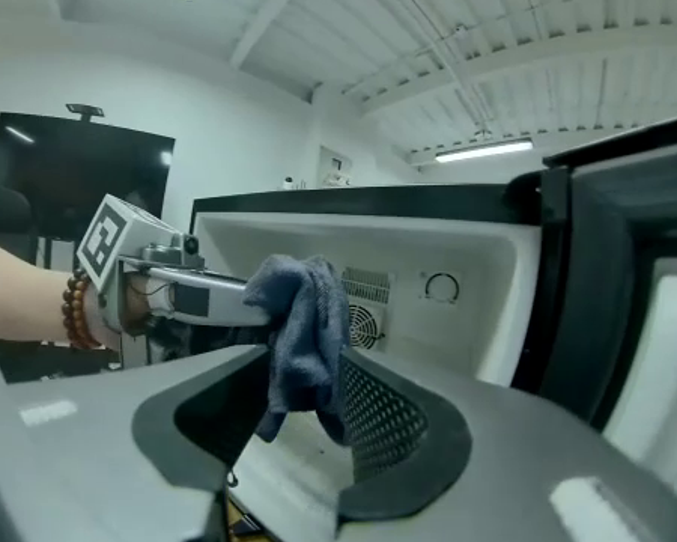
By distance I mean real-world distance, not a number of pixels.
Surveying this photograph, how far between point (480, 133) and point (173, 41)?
11.892ft

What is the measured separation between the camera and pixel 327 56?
1574 mm

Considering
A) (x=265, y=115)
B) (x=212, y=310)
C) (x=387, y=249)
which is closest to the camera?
(x=212, y=310)

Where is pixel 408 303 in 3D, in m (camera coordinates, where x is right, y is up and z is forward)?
(0.106, -0.050, 0.346)

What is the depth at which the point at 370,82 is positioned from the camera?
191.5cm

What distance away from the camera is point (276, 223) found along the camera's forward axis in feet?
0.660

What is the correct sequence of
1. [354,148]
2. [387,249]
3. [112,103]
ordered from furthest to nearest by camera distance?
[354,148], [112,103], [387,249]

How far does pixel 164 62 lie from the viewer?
1.050 metres

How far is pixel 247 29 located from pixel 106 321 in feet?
7.175

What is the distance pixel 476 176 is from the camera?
310.2 centimetres

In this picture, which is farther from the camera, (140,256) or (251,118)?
(251,118)

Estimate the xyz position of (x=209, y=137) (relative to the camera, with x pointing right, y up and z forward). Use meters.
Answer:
(-1.046, 1.082, 1.479)

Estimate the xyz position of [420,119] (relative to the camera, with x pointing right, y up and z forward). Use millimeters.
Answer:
(1120, 1903, 2508)

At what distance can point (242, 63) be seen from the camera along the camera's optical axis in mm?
1505

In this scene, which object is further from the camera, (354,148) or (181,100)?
(354,148)

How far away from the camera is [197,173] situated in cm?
147.5

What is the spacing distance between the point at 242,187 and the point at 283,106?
3.271 ft

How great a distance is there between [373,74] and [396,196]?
2548mm

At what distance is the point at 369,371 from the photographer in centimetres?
8.7

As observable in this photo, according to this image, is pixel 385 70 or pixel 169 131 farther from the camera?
pixel 385 70

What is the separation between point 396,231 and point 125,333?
21.3 centimetres

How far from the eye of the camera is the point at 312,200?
17.3 cm

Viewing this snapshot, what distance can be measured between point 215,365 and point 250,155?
2103mm
